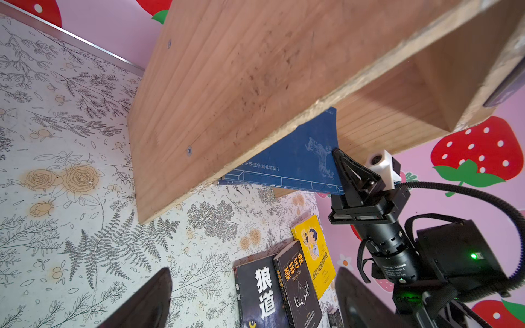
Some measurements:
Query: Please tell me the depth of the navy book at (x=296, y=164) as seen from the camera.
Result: about 8.5 inches
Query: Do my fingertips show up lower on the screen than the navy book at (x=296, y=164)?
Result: yes
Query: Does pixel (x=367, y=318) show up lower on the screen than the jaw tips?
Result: yes
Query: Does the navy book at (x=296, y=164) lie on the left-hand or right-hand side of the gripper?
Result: right
